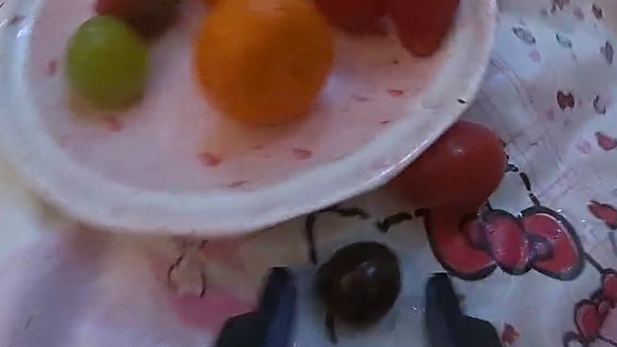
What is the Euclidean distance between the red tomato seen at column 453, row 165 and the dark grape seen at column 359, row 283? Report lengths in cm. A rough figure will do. 4 cm
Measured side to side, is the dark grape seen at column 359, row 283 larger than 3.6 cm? no
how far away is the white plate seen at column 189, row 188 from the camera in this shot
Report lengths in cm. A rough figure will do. 12 cm
